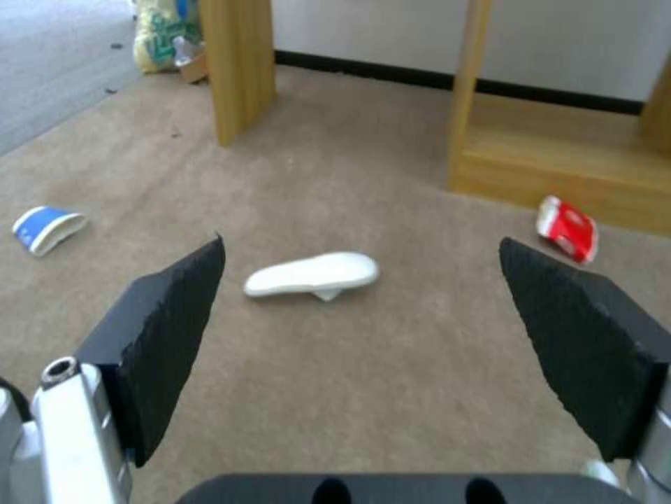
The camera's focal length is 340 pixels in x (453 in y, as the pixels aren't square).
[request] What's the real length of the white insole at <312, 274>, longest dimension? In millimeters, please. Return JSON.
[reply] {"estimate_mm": 257}
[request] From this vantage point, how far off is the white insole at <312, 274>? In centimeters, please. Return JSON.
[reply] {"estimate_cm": 64.2}
